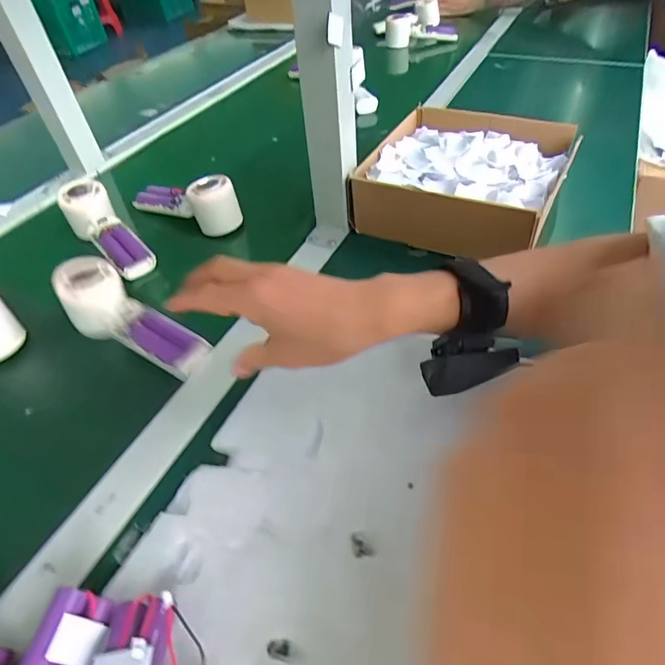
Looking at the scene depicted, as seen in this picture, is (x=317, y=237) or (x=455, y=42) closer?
(x=317, y=237)

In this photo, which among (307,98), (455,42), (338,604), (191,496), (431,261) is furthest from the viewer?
(455,42)

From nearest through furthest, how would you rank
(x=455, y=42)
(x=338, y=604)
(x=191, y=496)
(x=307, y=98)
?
(x=338, y=604) < (x=191, y=496) < (x=307, y=98) < (x=455, y=42)

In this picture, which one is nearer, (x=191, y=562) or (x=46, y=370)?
(x=191, y=562)

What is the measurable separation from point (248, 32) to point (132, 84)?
34.9 centimetres

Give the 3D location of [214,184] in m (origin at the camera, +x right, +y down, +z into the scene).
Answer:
(-0.142, -0.177, 0.538)

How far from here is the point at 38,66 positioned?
58.4 cm

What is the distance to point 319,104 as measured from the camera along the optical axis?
0.439m

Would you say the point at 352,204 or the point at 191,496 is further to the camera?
the point at 352,204

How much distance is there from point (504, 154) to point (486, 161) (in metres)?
0.034

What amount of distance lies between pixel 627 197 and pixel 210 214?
632 millimetres

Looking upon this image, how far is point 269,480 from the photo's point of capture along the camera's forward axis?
0.327 metres

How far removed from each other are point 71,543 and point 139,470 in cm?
6.2

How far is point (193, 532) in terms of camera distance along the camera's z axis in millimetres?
303

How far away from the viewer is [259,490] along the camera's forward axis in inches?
12.68

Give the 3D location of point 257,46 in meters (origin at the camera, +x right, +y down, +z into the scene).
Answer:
(-0.209, -0.791, 1.240)

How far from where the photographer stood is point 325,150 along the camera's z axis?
0.476 metres

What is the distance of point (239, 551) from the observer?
29.4cm

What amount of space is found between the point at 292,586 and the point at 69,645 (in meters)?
0.123

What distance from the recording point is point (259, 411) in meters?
0.355

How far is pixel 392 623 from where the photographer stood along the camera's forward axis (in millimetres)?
261

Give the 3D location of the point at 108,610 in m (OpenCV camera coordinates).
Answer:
(-0.132, 0.163, 0.263)

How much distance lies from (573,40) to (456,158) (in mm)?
1268
